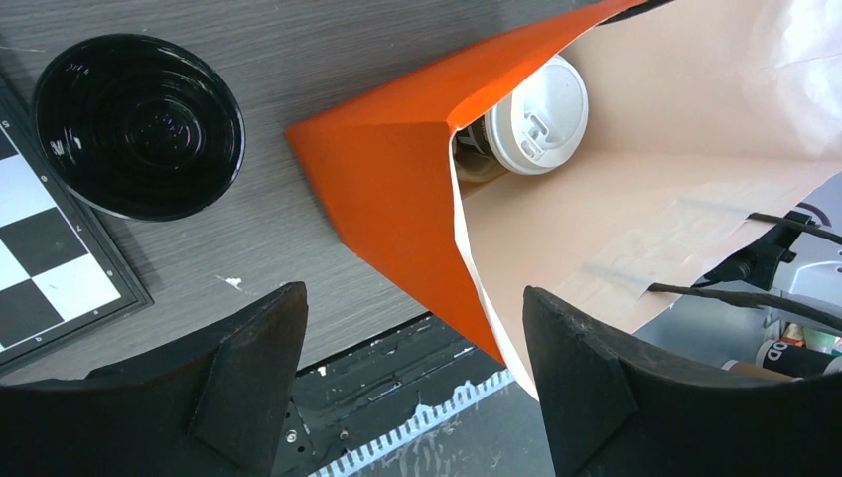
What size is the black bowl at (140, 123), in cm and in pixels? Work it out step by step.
True span: about 8.8 cm
Opposite edges: (139, 35), (139, 220)
Span in the image = 220 - 35 = 185 px
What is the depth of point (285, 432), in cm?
38.8
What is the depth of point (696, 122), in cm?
29.3
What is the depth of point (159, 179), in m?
0.282
